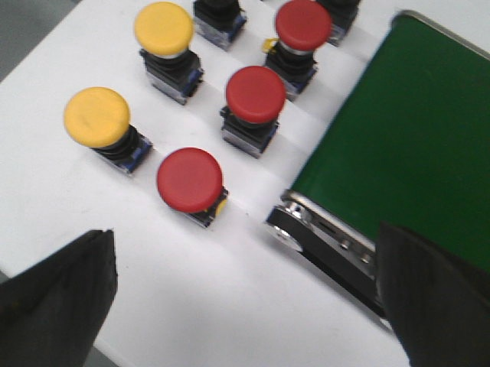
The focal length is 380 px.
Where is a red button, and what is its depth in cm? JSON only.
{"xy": [189, 180], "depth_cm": 21.9}
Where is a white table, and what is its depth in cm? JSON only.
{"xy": [253, 306], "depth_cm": 27.1}
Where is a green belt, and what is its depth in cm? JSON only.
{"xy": [406, 168], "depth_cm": 23.1}
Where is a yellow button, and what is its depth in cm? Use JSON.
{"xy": [96, 117], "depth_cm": 22.9}
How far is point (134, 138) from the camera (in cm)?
26.5
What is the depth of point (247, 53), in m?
0.329
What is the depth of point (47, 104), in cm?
30.6
